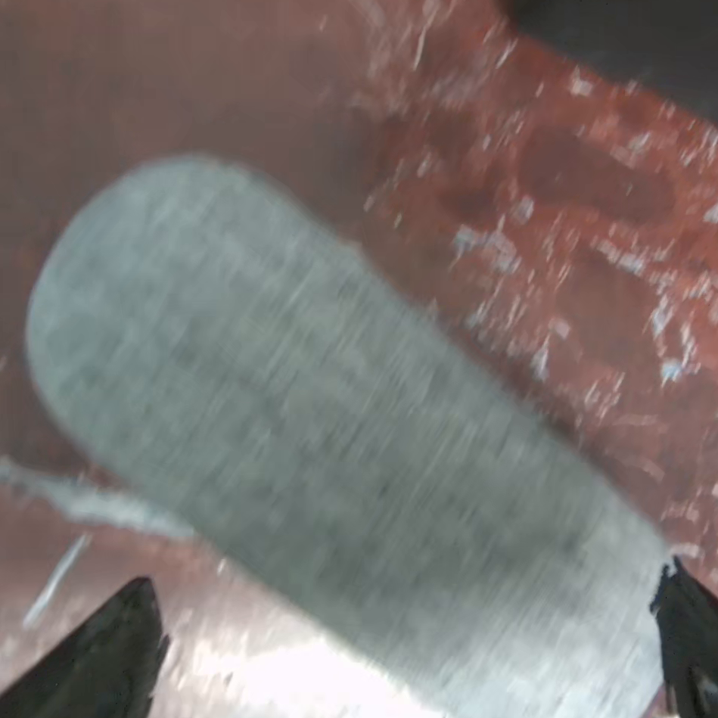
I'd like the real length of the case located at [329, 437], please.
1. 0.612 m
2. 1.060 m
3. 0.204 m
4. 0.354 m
3
